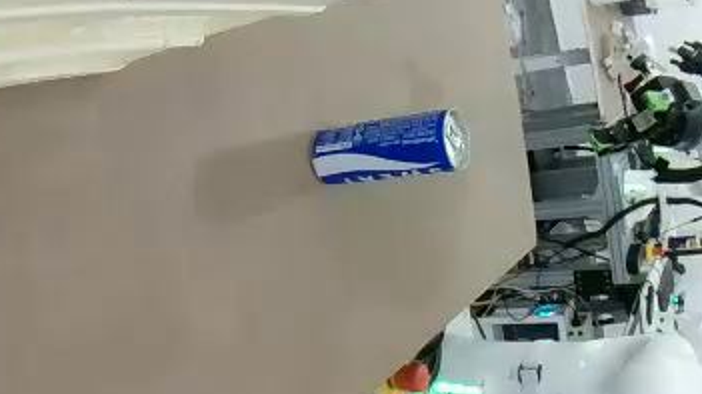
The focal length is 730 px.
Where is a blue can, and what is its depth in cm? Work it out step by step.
Pixel: (413, 145)
Edges: (312, 159), (466, 137)
Apparent span = √((466 − 312)² + (159 − 137)²) = 156 px
Actual span ≈ 13.7 cm
Depth = focal length × actual span ÷ apparent span = 730 × 13.7 ÷ 156 = 64.1 cm
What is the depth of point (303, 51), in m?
0.622
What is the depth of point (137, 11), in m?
0.270
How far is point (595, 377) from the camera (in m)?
1.001
